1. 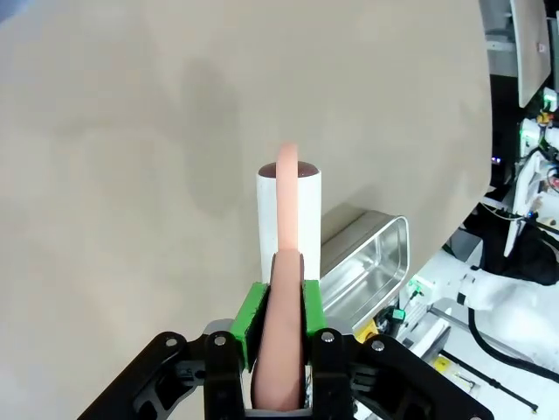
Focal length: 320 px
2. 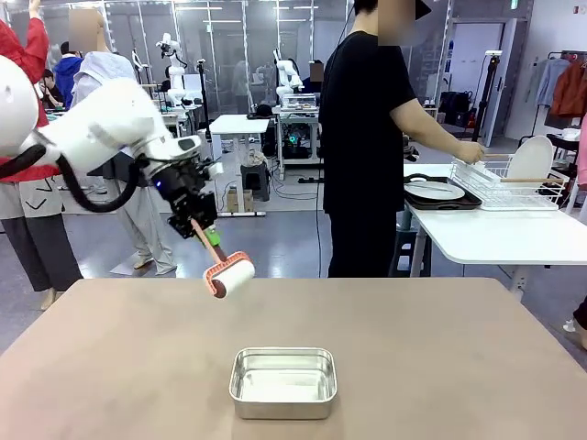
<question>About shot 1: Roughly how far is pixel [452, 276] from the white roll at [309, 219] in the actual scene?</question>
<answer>75.9 cm</answer>
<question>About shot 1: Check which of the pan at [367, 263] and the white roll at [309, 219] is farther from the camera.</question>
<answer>I think the pan.</answer>
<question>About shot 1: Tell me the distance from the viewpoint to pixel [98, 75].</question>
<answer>It's about 20.7 cm away.</answer>
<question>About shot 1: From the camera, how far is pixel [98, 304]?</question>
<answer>Approximately 26.1 cm.</answer>
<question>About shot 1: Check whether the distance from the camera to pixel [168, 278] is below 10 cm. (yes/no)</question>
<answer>No</answer>
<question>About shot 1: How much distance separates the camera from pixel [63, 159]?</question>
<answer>21.1 cm, roughly.</answer>
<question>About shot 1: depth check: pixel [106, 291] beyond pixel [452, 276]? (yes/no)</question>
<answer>No</answer>
